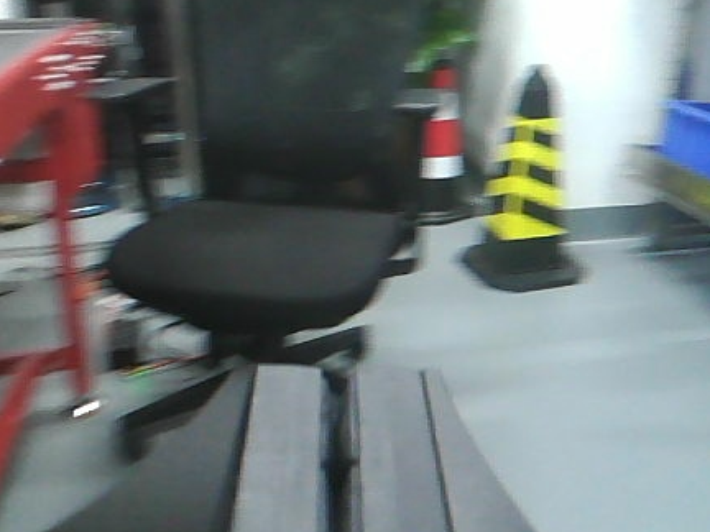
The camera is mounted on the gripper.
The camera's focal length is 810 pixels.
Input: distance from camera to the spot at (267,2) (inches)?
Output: Close to 63.2 inches.
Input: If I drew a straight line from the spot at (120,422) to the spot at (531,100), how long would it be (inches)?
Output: That's roughly 53.2 inches.
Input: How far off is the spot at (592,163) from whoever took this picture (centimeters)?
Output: Somewhere near 253.8 centimeters.
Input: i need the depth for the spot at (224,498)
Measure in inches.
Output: I'd estimate 3.4 inches.
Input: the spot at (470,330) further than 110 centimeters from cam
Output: yes
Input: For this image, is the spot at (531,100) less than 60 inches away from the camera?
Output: no
